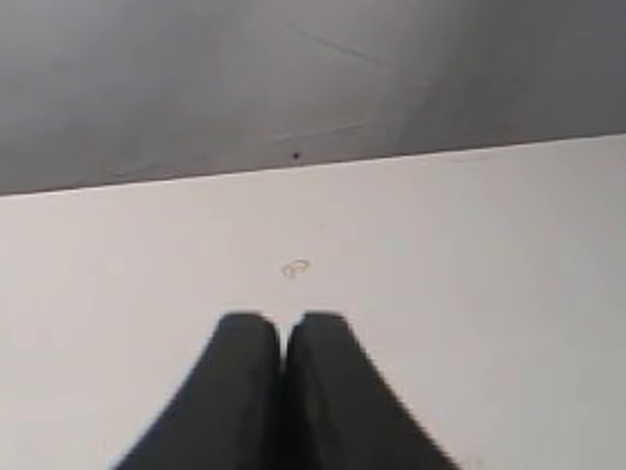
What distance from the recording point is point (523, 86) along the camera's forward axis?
3.622 feet

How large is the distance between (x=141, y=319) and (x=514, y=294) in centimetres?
19.4

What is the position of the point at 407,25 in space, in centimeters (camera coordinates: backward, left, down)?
(-106.0, -9.1, -20.1)

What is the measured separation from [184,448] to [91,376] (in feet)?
1.526

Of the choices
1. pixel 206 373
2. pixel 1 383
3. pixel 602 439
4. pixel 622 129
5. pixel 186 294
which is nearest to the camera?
pixel 206 373

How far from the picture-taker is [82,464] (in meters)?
0.481

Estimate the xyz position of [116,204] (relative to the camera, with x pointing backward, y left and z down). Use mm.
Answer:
(-715, 127, -20)

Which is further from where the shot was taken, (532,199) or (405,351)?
(532,199)

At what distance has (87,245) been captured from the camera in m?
0.665

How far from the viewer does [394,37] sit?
1063 millimetres

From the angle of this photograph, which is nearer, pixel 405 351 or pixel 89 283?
pixel 405 351

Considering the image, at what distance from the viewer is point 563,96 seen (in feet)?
3.656

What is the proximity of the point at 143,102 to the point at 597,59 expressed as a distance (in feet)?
1.471

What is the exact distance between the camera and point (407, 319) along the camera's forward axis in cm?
57.0

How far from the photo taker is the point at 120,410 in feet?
1.680

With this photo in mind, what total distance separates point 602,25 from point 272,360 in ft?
3.438

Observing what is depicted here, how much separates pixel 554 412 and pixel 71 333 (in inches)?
9.57

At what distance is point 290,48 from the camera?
41.54 inches

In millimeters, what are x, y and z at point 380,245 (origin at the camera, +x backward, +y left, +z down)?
(-644, -39, 6)

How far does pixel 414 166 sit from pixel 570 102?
0.430m

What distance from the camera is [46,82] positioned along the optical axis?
103.7cm

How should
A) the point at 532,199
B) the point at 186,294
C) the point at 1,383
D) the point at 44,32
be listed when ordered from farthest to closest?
1. the point at 44,32
2. the point at 532,199
3. the point at 186,294
4. the point at 1,383

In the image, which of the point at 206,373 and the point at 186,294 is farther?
the point at 186,294
